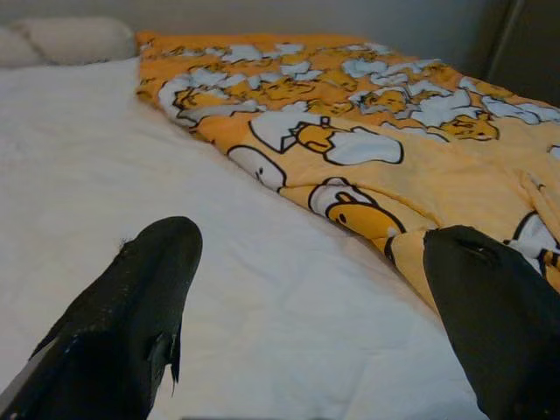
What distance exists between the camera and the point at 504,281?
0.071 meters

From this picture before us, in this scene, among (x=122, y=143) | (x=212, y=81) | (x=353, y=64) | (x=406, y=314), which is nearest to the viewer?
(x=406, y=314)

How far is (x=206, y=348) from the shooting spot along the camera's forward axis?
31.5 centimetres

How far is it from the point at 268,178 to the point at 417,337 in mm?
286

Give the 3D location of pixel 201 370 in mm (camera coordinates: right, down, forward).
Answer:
(-69, 132, 300)

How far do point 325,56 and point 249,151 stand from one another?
70.7 cm

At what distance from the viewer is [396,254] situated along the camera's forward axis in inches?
14.83

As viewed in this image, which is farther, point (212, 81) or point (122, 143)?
point (212, 81)

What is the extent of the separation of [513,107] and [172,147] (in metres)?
0.736

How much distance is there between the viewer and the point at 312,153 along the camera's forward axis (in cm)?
52.2

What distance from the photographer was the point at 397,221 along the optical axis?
387mm

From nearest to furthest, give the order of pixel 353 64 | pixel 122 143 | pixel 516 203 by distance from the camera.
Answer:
pixel 516 203 → pixel 122 143 → pixel 353 64

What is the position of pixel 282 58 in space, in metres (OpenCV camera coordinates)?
(-0.003, -0.470, 1.070)

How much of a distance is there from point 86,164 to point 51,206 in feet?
0.378

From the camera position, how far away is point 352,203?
42.3 centimetres

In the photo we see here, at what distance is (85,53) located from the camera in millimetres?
993

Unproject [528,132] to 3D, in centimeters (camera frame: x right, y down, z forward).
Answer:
(46.9, -15.6, 67.5)

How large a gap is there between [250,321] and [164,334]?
27.4 centimetres

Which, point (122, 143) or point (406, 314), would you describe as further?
point (122, 143)

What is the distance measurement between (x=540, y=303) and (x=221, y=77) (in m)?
0.936

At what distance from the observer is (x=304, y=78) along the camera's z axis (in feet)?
3.035

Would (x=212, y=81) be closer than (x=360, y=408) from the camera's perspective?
No

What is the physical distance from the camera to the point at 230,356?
0.310 metres
